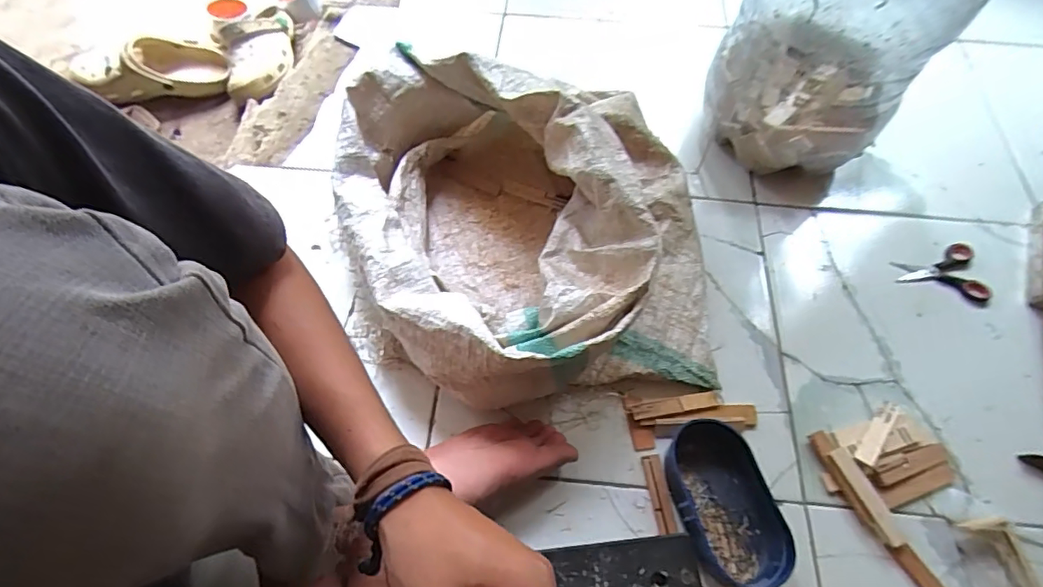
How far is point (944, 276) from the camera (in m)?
0.679
